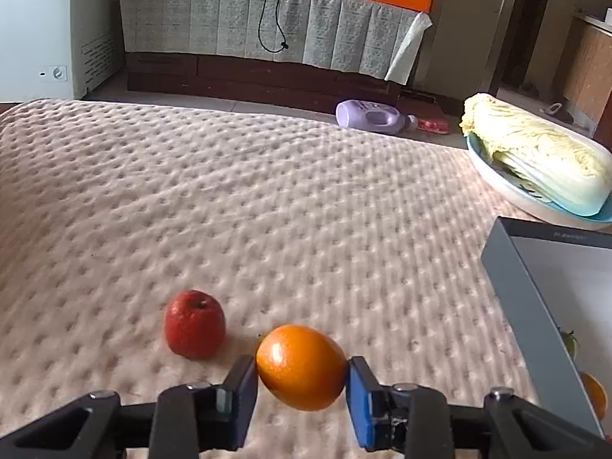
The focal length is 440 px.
Query: Explaining to a person looking back at the camera: is the red fruit seen at (x=194, y=321) on their right or left relative to the cabbage?
Result: Right
Query: If an ultrasonic sensor beside the lens pinged both, which echo would return last: the cabbage or the red fruit seen at (x=194, y=321)?
Result: The cabbage
Query: If a laser pointer held at the cabbage put its dot on the red fruit seen at (x=194, y=321), in which direction across the image was it shining, right or left?
Result: Left
Query: Suppose a gap were cut just big enough for the cabbage to drop through. Could the red fruit seen at (x=194, y=321) be dropped through it?
Result: Yes
Query: Is the arm more likely to bump nearby things while moving the cabbage than while moving the red fruit seen at (x=194, y=321)?
Result: Yes
Query: Pulled directly away from the camera, would the cabbage lead the way ahead of the red fruit seen at (x=194, y=321)?
Result: Yes
